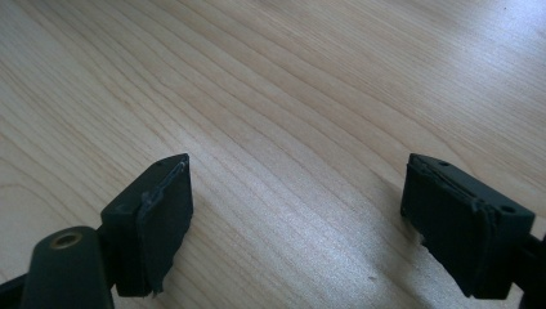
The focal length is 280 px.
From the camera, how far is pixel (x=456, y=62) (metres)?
approx. 0.139 m
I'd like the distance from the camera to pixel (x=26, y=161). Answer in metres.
approx. 0.115 m
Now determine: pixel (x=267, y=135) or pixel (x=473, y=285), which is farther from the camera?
pixel (x=267, y=135)
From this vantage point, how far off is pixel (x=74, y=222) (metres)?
approx. 0.102 m
